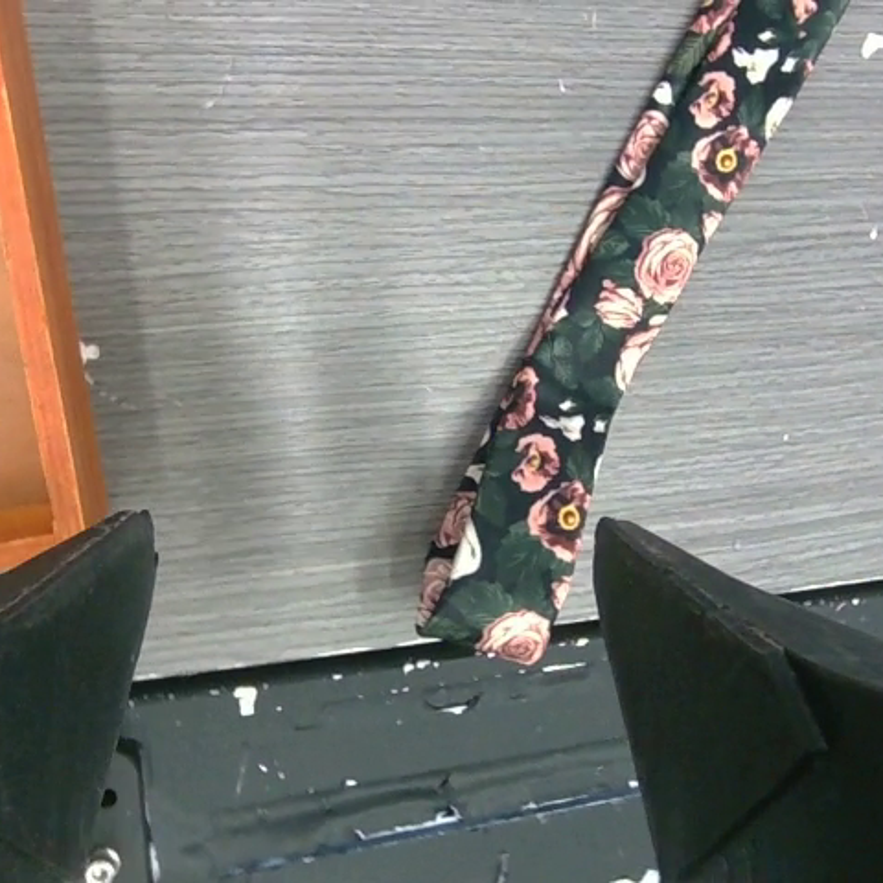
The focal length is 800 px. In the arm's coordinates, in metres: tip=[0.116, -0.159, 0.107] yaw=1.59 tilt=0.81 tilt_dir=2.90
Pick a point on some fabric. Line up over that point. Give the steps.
Fabric: at (506, 543)
Going straight down, the gripper lands at: (293, 475)
Gap right in the image ≈ 0.056 m
Gap up in the image ≈ -0.017 m
Image right, in the arm's axes = (cos(yaw), sin(yaw)) = (cos(1.59), sin(1.59)) = (-0.019, 1.000)
Image up, in the arm's axes = (-sin(yaw), cos(yaw)) = (-1.000, -0.019)
Move = gap right × image right + gap up × image up = 0.056 × (-0.019, 1.000) + (-0.017) × (-1.000, -0.019) = (0.016, 0.056) m
Target = tip + move = (0.116, -0.159) + (0.016, 0.056) = (0.132, -0.103) m
Distance to move = √(0.016² + 0.056²) = 0.058 m
Lined up before the move (within 0.02 m)? 0.058 ≥ 0.02, so no
